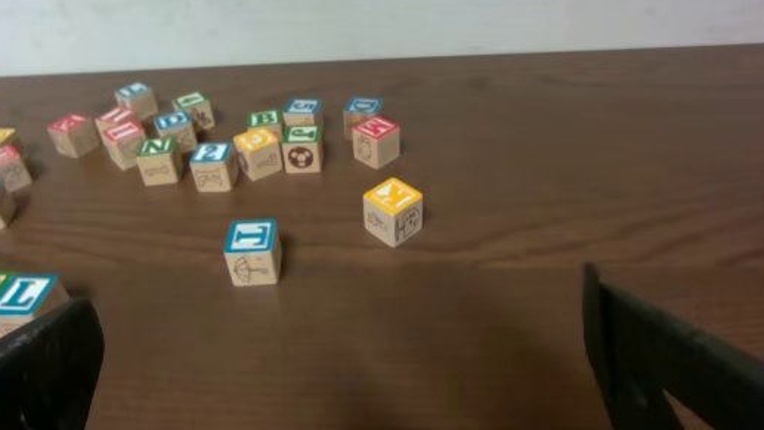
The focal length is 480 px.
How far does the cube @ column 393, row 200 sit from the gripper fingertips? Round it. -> 23 cm.
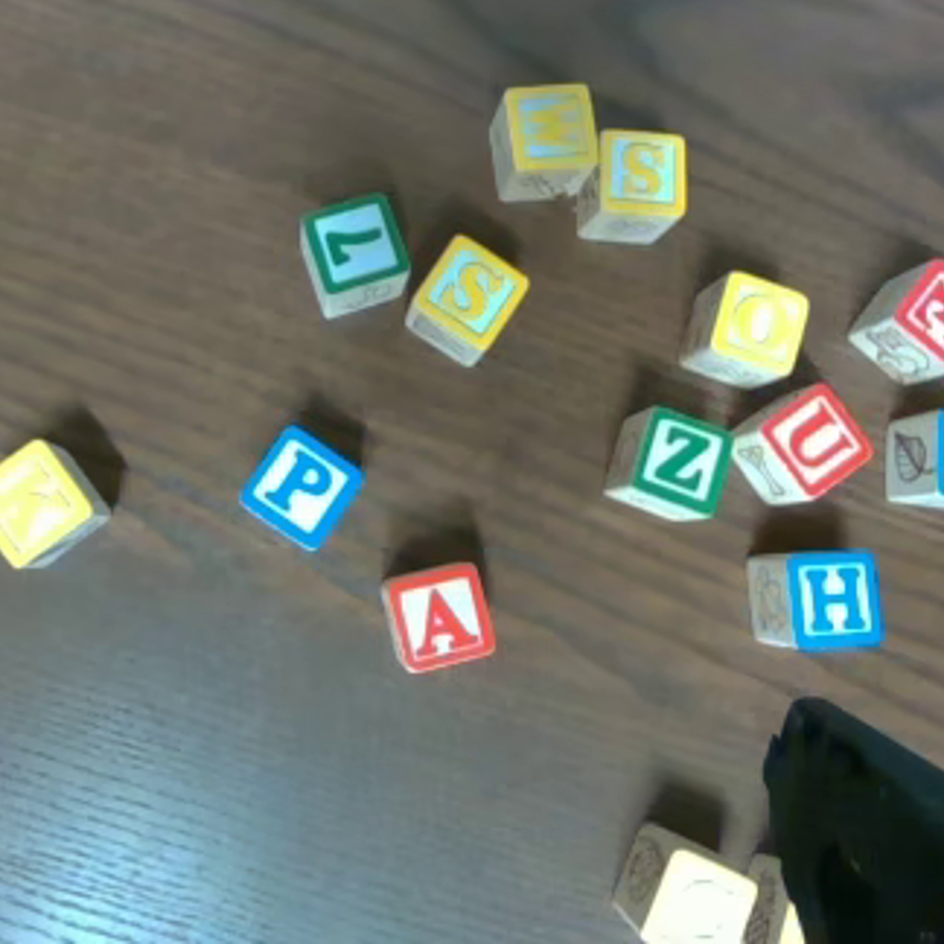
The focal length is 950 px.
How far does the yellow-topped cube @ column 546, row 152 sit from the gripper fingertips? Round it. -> 27 cm.
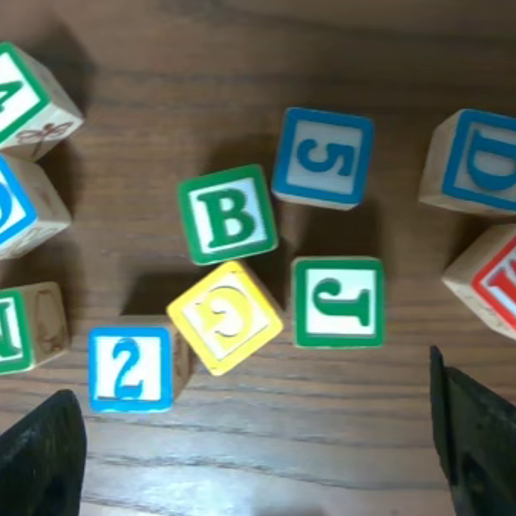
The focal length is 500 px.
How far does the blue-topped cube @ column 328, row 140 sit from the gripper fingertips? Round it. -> 11 cm.
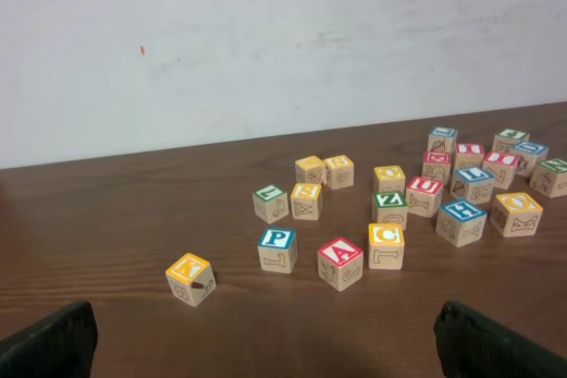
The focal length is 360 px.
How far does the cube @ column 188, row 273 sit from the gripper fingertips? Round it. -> 22 cm.
